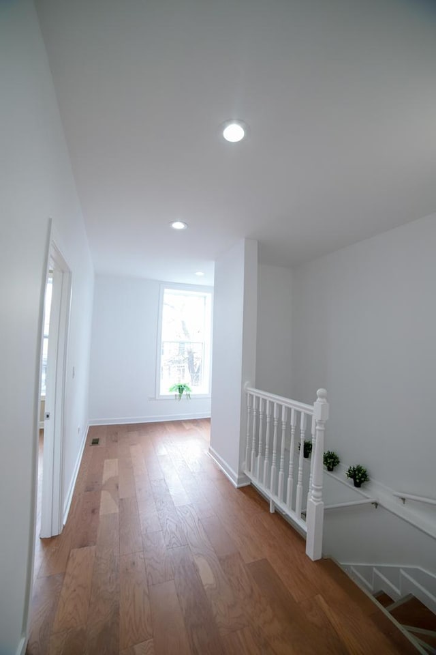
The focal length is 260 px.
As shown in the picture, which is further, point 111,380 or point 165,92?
point 111,380

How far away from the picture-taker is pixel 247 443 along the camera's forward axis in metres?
2.70

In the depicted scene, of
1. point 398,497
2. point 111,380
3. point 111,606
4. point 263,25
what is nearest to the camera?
point 263,25

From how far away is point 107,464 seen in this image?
9.92ft

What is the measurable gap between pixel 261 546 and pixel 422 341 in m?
2.09

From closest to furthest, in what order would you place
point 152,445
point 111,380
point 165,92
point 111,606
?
point 165,92
point 111,606
point 152,445
point 111,380

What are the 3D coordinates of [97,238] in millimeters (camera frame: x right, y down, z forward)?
(-1342, -987, 2916)

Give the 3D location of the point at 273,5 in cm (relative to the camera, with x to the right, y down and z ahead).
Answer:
(18, -107, 87)

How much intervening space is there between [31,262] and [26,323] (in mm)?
248

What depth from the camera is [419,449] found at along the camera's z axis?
2244 millimetres

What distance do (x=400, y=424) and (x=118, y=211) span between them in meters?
3.16

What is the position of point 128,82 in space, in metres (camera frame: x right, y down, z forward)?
(-0.39, -1.06, 1.15)

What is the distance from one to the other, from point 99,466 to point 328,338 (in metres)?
3.07

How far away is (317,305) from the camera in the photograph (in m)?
3.42

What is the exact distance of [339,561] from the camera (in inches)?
107

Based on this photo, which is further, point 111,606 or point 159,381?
point 159,381

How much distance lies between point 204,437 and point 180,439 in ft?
1.22

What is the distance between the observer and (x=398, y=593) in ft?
7.41

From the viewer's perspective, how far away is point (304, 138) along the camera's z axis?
4.62 feet

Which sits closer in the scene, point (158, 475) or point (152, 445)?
point (158, 475)

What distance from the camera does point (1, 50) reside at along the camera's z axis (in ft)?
2.31

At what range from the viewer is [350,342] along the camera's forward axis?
2943 millimetres

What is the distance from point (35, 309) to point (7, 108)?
2.25ft
